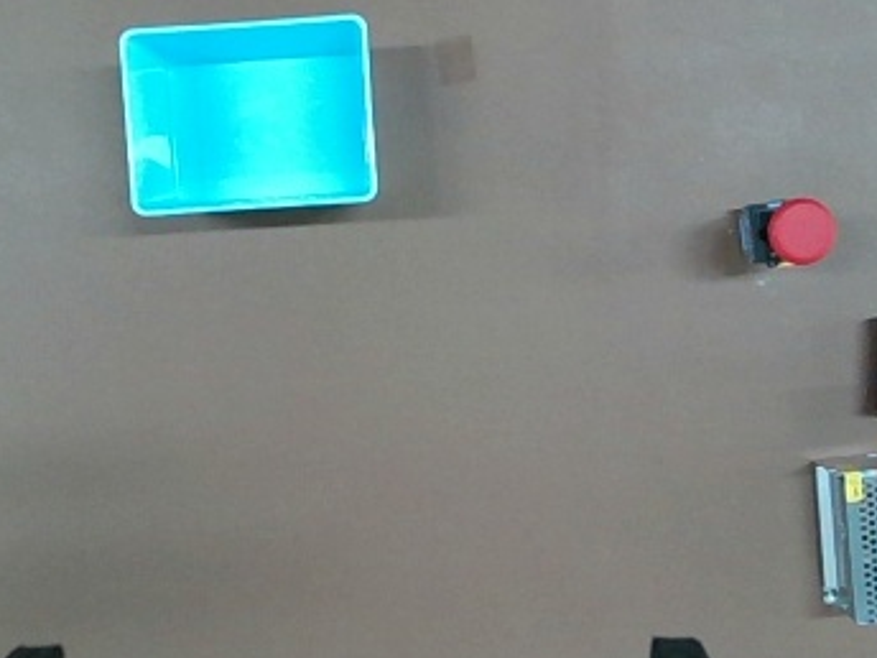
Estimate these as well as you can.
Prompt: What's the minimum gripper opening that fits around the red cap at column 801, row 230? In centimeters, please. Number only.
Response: 3.9

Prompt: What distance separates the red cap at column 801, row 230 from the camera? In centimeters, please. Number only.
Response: 56.5

